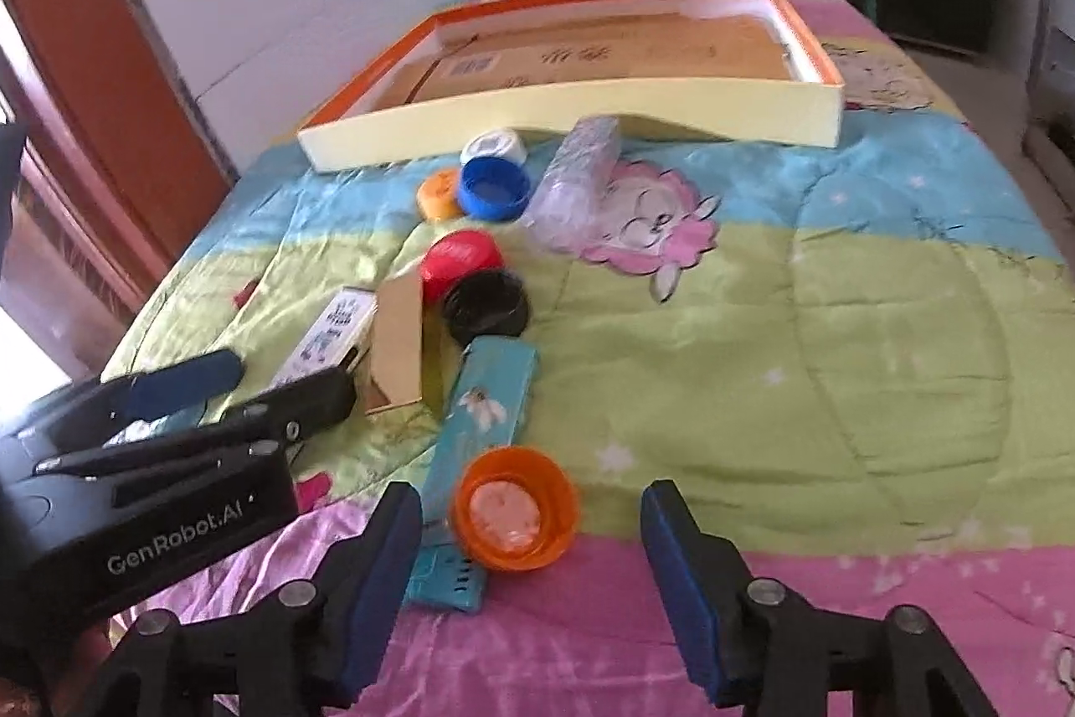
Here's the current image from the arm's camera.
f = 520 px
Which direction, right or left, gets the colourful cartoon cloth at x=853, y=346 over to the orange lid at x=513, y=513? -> left
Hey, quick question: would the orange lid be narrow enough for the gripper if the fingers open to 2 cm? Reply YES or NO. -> NO.
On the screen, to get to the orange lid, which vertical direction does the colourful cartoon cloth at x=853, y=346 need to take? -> down
